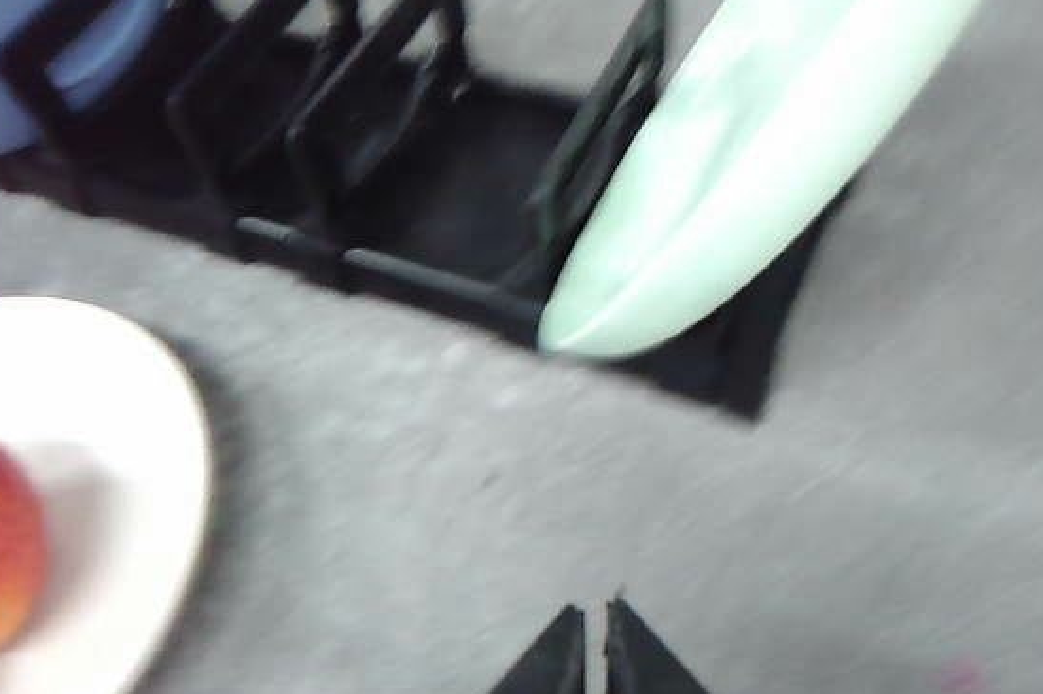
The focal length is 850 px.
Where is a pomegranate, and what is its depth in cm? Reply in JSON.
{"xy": [0, 545], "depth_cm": 25.1}
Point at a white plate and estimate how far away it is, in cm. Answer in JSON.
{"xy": [133, 451], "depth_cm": 31.1}
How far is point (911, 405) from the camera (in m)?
0.292
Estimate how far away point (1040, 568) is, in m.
0.261
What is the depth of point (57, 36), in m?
0.326
